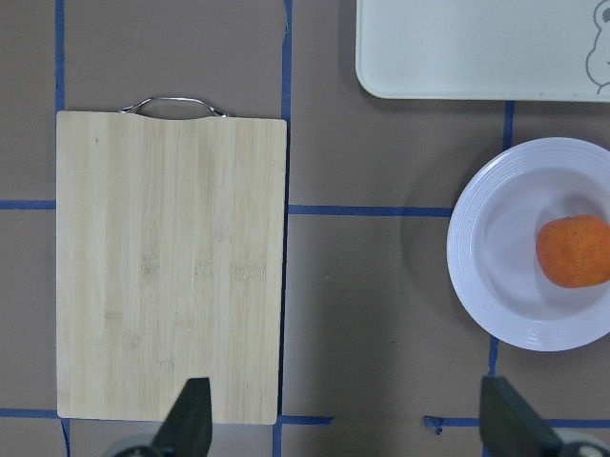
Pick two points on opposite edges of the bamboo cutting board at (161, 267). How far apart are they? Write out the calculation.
True span ≈ 23.9 cm
Edge pixels: (56, 264), (281, 271)
Span in the image = √((281 − 56)² + (271 − 264)²) = 225 px
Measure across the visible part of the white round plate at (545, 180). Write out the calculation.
True span ≈ 21.4 cm
Edge pixels: (528, 142), (528, 348)
Span in the image = 348 − 142 = 206 px
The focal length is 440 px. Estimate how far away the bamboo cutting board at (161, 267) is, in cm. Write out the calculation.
Distance from the camera = focal length × true span / span in the image = 440 × 23.9 / 225 = 46.7 cm
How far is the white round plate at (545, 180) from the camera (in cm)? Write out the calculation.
Distance from the camera = focal length × true span / span in the image = 440 × 21.4 / 206 = 45.7 cm
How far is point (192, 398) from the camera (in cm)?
13.1
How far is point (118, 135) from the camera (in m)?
0.458
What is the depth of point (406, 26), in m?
0.464
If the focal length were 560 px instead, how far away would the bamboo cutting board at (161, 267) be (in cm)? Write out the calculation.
Distance from the camera = focal length × true span / span in the image = 560 × 23.9 / 225 = 59.5 cm
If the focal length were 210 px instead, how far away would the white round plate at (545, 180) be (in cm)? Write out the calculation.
Distance from the camera = focal length × true span / span in the image = 210 × 21.4 / 206 = 21.8 cm
